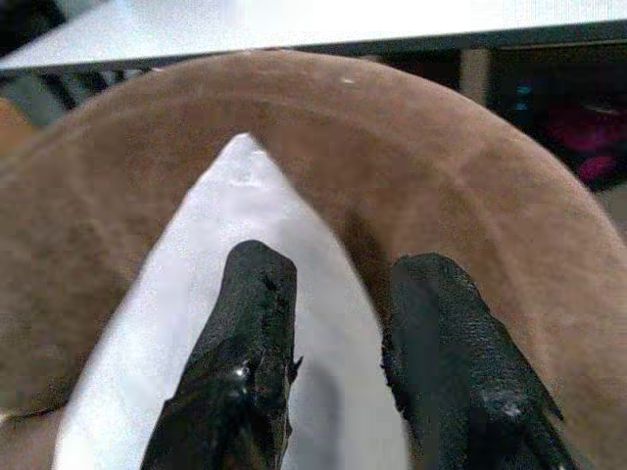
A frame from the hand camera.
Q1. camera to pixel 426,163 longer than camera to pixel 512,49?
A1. no

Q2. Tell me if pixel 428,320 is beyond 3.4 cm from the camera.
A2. yes

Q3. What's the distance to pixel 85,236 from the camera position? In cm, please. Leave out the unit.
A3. 50

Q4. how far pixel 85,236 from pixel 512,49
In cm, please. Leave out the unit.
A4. 52

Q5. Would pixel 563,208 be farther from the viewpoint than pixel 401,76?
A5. no

